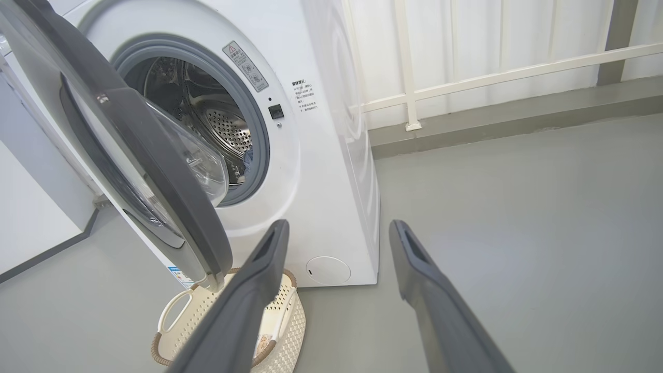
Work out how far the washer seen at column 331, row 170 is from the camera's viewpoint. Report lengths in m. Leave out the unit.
0.430
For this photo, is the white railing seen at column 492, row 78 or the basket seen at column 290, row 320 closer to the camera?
basket
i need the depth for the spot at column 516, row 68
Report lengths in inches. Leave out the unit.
38.4
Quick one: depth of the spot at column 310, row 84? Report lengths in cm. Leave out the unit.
36.0
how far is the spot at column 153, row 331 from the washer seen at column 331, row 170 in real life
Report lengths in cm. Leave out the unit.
67.3
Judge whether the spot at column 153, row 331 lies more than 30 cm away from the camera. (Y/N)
Y.
